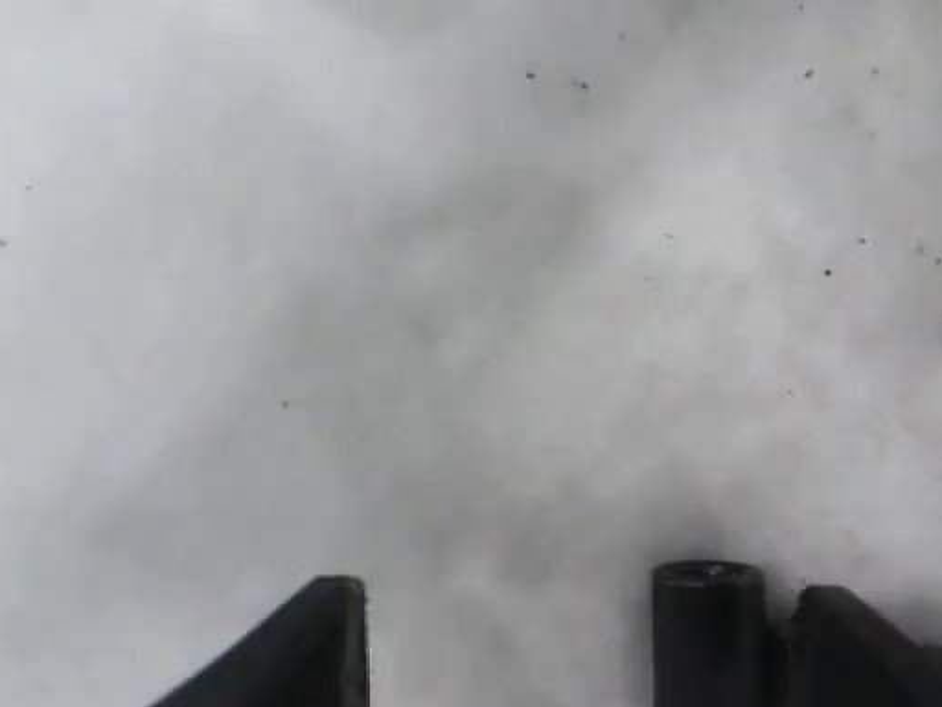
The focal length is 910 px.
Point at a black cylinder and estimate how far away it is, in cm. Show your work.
Position in the image: (707, 602)
Edges: (653, 683), (764, 682)
Apparent span = √((764 - 653)² + (683 - 682)²) = 111 px
Physical span ≈ 1.8 cm
Depth = focal length × physical span / apparent span = 910 × 1.8 / 111 = 14.8 cm
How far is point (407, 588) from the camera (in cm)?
14.8
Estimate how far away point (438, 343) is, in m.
0.149
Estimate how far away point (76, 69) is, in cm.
14.0
